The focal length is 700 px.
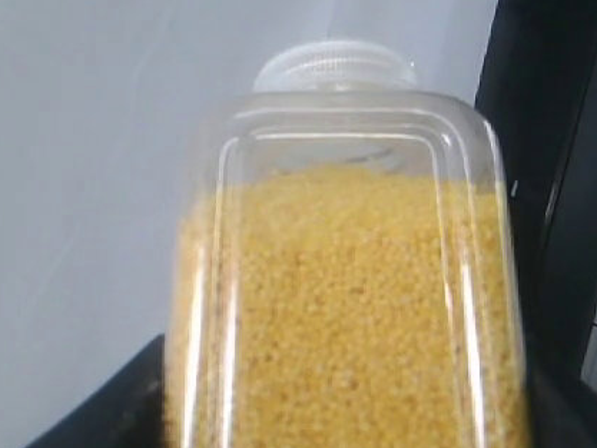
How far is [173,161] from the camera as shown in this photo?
1.944 feet

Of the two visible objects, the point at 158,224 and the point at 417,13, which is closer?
the point at 158,224

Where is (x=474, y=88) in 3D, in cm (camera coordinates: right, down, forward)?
(22.2, -17.2, 87.4)

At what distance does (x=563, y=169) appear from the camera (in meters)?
2.243

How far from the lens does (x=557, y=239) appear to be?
226.3 centimetres

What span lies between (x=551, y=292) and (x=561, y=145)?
1.579 feet

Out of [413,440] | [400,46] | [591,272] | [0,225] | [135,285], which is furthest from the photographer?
[591,272]

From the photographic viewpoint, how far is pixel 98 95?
1.758ft

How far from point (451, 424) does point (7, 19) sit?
1.560ft

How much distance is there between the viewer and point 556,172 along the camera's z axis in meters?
2.268

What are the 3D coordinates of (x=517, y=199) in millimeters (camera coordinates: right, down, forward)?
(742, -82, 2353)

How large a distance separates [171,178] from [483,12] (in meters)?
0.484

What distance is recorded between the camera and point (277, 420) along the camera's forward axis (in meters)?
0.089

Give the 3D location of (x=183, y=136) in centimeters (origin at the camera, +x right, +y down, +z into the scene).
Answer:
(-9.6, -7.3, 59.5)

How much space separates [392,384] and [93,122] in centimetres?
48.4

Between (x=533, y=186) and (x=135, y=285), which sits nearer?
(x=135, y=285)

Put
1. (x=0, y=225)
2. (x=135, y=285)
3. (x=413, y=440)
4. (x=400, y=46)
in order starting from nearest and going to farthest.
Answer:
(x=413, y=440) → (x=0, y=225) → (x=135, y=285) → (x=400, y=46)

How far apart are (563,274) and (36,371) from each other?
199.4 centimetres

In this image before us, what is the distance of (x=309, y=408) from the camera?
0.091 m

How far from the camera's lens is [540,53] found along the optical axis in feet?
7.580

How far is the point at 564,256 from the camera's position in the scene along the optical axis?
224.4cm

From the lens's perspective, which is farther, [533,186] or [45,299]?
[533,186]
